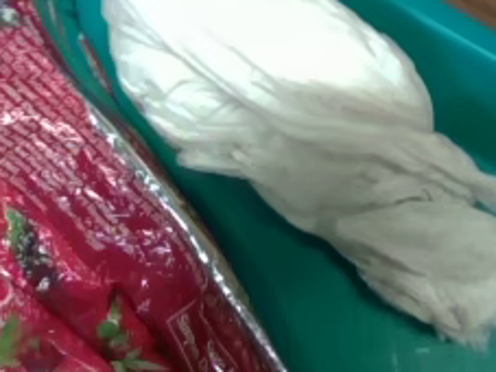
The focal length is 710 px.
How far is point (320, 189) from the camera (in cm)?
11.3
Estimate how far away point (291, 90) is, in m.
0.111
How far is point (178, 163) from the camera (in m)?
0.126
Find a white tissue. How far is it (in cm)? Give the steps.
Pixel: (282, 95)
Endpoints: (272, 204), (388, 42)
Span in the image = sqrt((388 - 272)^2 + (204 - 42)^2) = 199 px
Physical span ≈ 3.2 cm
Depth = focal length * physical span / span in the image = 710 * 3.2 / 199 = 11.4 cm
